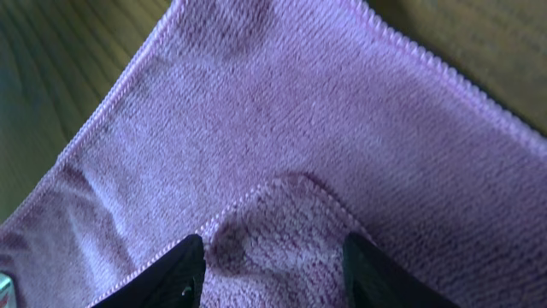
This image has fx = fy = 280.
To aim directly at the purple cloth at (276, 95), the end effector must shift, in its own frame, up.
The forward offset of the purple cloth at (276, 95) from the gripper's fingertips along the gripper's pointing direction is 3.9 cm.
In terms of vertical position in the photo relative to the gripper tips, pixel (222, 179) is further up.
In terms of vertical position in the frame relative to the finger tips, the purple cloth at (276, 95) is further up.
